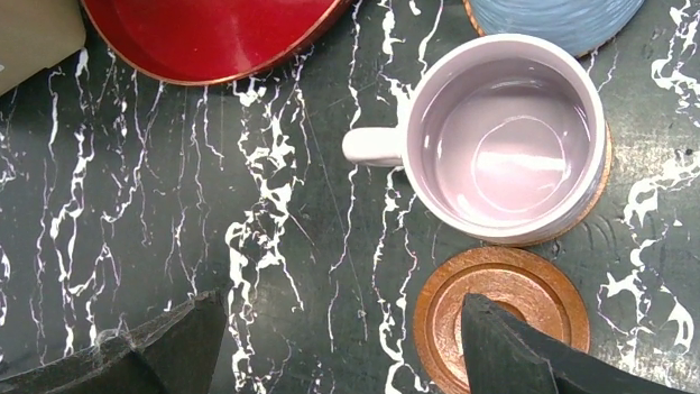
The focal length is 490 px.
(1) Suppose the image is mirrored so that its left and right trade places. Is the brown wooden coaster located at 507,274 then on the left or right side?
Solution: left
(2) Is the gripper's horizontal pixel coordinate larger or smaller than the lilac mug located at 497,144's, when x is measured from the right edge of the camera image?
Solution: larger
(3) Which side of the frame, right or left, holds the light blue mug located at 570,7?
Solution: right
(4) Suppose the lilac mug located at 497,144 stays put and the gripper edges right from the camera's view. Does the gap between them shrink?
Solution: yes
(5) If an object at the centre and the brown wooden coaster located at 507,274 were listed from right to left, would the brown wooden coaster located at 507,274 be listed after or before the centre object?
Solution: before
